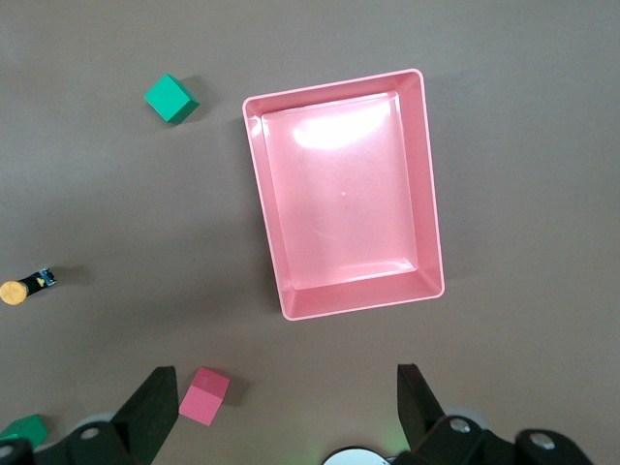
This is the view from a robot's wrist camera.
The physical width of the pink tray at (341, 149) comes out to 0.245 m.
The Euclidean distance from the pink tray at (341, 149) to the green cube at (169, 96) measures 0.268 m.
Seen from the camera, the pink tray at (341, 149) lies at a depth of 0.598 m.
